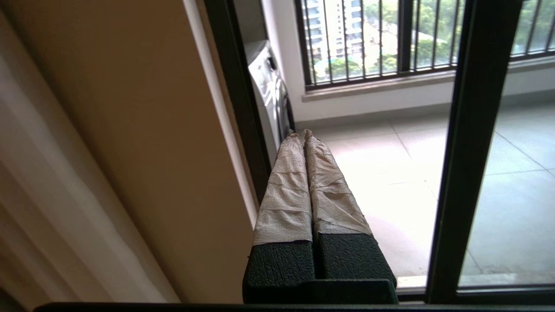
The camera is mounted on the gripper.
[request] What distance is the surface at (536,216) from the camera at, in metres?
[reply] 1.24 metres
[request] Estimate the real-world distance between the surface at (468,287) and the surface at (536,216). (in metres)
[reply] 0.60 metres
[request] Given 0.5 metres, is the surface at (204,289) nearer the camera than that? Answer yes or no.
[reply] No
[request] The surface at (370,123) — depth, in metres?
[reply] 2.18 metres
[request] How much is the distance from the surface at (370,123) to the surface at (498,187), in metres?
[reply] 0.97 metres
